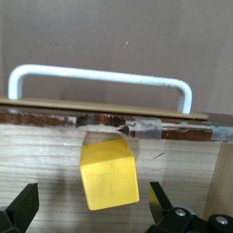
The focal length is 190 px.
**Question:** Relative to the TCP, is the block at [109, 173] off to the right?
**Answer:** Yes.

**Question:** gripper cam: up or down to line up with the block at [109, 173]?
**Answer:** Up.

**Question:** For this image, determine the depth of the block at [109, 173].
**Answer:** 165 mm.

